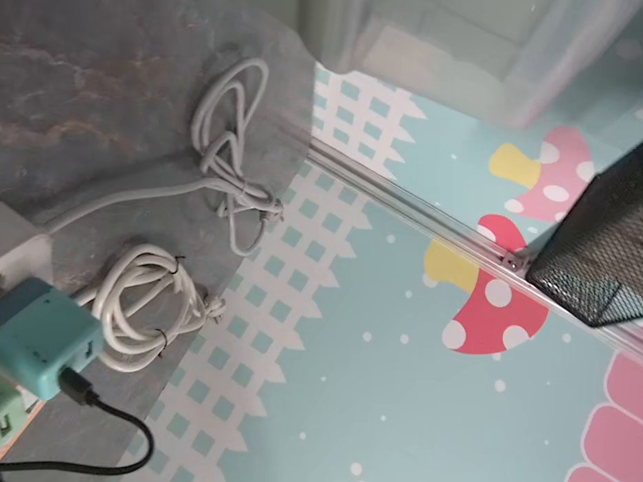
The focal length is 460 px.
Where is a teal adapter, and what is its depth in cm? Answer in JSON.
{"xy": [36, 334], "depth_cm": 21.7}
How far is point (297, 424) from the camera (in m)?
0.77
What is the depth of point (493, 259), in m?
0.81
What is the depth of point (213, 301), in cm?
65.8
